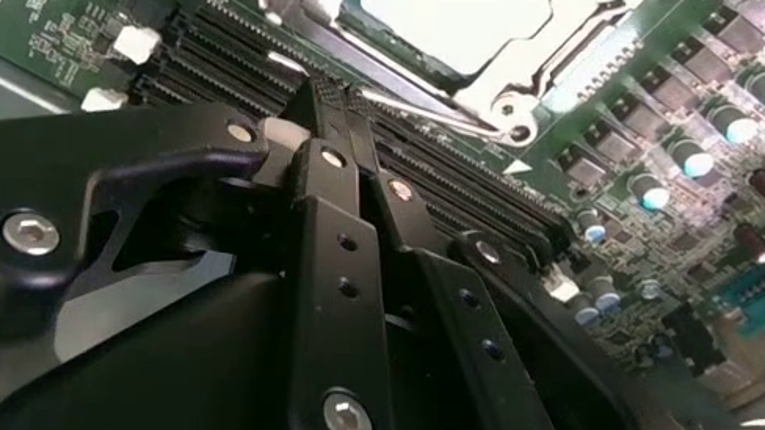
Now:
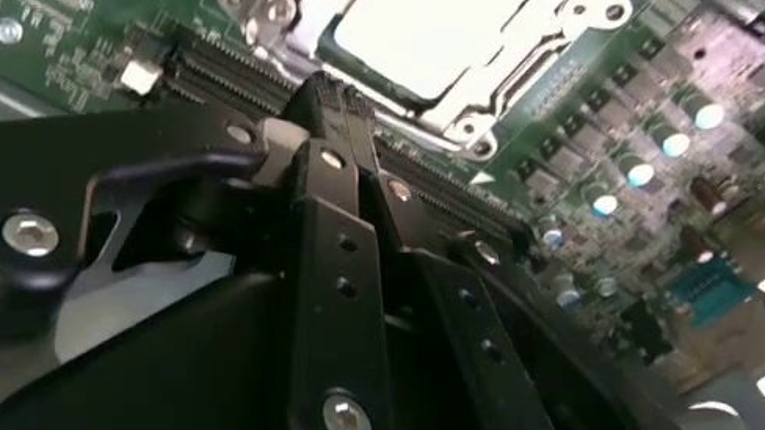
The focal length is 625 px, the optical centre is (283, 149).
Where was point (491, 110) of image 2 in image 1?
[533, 90]
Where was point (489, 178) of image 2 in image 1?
[526, 166]
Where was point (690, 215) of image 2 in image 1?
[748, 211]
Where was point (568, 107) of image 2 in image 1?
[619, 87]
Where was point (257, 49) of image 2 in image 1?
[270, 15]
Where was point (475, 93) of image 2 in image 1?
[517, 69]
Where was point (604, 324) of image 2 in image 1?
[644, 329]
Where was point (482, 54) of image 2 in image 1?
[526, 25]
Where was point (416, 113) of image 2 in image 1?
[448, 92]
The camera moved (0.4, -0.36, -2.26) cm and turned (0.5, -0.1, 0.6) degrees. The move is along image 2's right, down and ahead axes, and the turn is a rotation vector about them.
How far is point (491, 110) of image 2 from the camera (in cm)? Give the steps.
Same point in image 1: (533, 90)
Lens distortion: small
Corrected for the turn = (533, 90) rotated by (-0.5, 0.1, -0.6) degrees = (533, 93)
Shift in x = 533 - 491 = 42 px
Pixels from centre = 533 - 283 = 250 px
Depth = (focal length × move right - pixels from centre × move ahead) / shift = (625 × 0.4 - 250 × (-2.26)) / 42 = (250 - (-565)) / 42 = 815 / 42 = 19.4 cm
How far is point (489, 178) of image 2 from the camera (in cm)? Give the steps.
Same point in image 1: (526, 166)
Lens distortion: small
Corrected for the turn = (526, 166) rotated by (-0.5, 0.1, -0.6) degrees = (528, 169)
Shift in x = 528 - 489 = 39 px
Pixels from centre = 528 - 283 = 245 px
Depth = (focal length × move right - pixels from centre × move ahead) / shift = (625 × 0.4 - 245 × (-2.26)) / 39 = (250 - (-553.7)) / 39 = 803.7 / 39 = 20.6 cm
